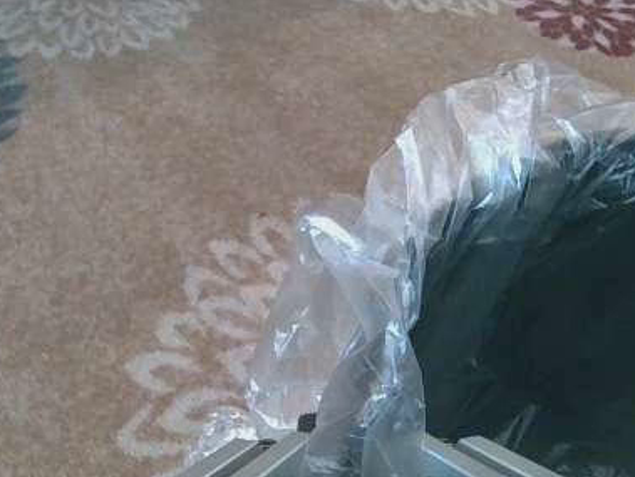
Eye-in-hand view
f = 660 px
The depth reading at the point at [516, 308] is 0.23 meters.
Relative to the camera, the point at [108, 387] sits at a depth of 0.50 meters.
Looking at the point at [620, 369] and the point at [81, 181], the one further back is the point at [81, 181].
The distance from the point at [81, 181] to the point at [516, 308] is 0.50 meters.
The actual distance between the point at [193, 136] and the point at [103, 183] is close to 0.11 meters.
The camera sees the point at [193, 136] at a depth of 0.69 meters.
